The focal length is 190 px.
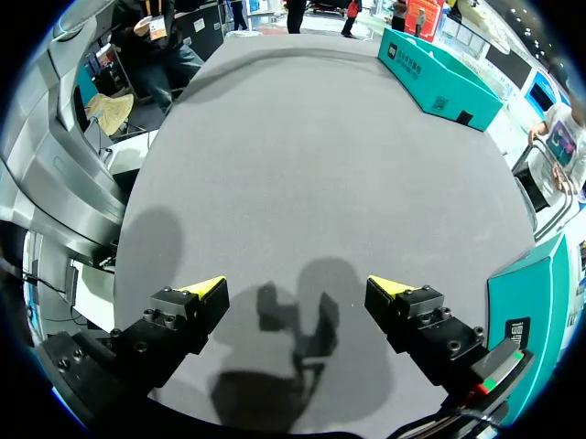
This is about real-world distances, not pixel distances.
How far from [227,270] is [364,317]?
171 mm

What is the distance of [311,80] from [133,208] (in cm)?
46.5

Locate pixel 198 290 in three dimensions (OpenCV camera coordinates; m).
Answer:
(-0.048, 0.039, 0.080)

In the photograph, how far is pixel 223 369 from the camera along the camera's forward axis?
159 millimetres

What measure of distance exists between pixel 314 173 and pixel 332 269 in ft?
0.439

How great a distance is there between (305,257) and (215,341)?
15.2 centimetres

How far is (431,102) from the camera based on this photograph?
32.8 centimetres

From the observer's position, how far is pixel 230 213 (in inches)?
9.57

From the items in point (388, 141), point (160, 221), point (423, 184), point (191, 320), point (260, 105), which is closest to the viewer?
point (191, 320)

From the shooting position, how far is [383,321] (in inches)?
3.04

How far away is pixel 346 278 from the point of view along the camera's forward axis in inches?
8.28

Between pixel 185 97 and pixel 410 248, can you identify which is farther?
pixel 185 97

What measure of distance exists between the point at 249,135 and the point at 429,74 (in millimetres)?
440

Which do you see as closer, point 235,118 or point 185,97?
point 235,118

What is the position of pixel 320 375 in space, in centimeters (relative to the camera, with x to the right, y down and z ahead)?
(2.6, 18.8, 16.0)

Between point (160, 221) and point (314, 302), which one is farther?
point (160, 221)

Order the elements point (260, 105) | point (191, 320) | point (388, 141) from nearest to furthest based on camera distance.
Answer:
point (191, 320) < point (388, 141) < point (260, 105)

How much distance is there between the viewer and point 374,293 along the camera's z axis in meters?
0.092

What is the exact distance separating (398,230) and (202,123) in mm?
386

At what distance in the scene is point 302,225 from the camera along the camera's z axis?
0.238 metres

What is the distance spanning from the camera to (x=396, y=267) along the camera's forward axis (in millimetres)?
214

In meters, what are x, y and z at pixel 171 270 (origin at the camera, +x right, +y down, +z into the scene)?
(-0.165, 0.079, 0.208)

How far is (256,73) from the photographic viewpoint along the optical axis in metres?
0.406
